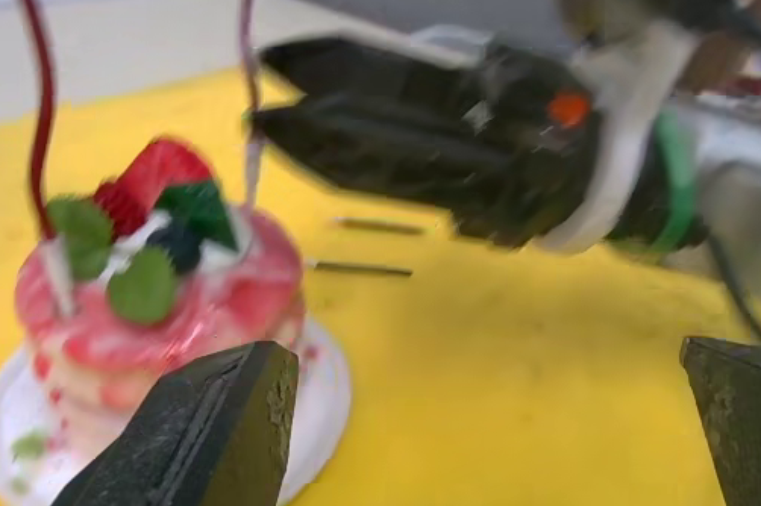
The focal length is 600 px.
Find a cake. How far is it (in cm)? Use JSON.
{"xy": [187, 274], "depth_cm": 16.6}
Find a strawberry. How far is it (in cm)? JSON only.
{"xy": [167, 162], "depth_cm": 18.6}
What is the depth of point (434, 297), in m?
0.300
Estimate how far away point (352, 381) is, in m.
0.248
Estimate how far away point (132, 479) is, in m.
0.061
